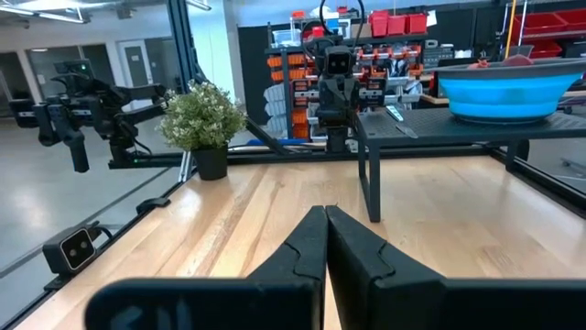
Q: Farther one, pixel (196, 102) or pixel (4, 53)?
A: Pixel (4, 53).
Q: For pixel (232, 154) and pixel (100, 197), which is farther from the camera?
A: Pixel (100, 197).
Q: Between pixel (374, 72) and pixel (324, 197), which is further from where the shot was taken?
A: Pixel (374, 72).
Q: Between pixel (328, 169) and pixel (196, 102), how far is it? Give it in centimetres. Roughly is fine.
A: About 33 cm.
